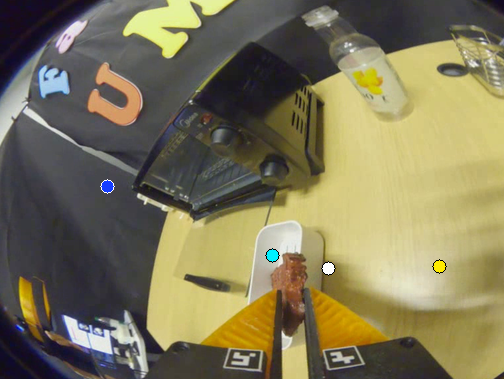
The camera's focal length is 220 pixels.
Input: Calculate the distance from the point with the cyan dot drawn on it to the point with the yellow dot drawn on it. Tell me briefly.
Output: ~181 millimeters
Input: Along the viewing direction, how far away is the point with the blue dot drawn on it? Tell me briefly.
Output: About 991 millimeters.
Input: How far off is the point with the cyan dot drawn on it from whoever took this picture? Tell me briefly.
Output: It's 240 millimeters away.
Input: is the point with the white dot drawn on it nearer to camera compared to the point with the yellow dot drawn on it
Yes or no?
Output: no
